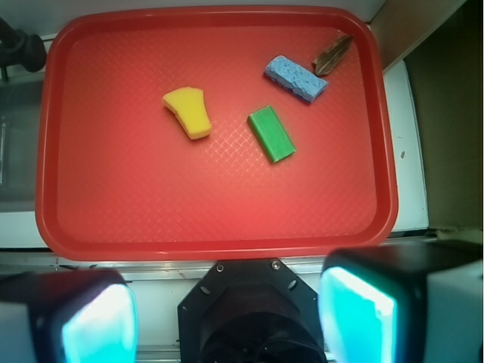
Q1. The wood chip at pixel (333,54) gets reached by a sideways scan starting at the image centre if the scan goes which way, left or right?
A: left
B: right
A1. B

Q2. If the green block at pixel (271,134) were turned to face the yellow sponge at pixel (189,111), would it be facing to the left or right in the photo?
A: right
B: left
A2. B

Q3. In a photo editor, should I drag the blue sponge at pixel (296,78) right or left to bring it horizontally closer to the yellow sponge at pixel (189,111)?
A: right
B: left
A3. B

